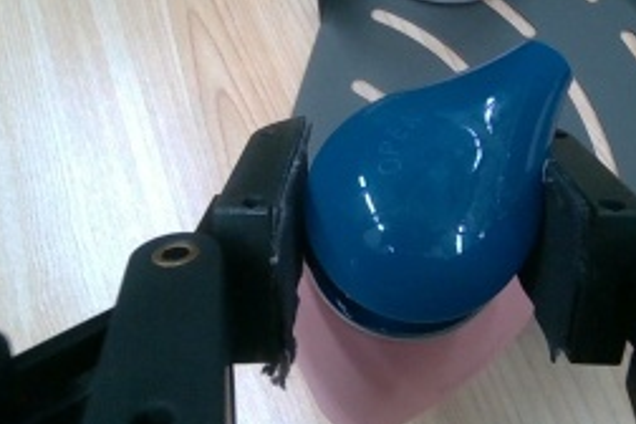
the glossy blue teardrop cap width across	1.6in
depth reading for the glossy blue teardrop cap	3.4in
